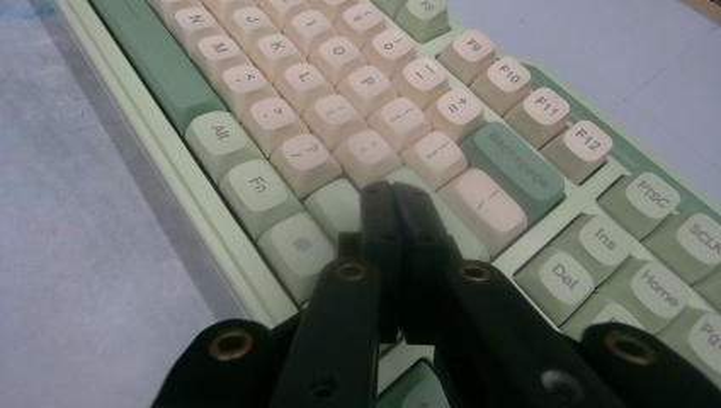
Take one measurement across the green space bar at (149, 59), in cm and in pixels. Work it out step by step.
Physical size ≈ 1.7 cm
Edges: (136, 70), (175, 42)
Apparent size = √((175 − 136)² + (70 − 42)²) = 48 px
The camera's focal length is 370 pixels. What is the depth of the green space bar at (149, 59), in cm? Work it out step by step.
Depth = focal length × physical size / apparent size = 370 × 1.7 / 48 = 13.1 cm
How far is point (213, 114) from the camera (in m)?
0.121
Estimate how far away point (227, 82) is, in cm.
12.8
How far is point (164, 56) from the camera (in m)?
0.132
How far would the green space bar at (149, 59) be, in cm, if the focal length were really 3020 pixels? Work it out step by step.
Depth = focal length × physical size / apparent size = 3020 × 1.7 / 48 = 107.0 cm
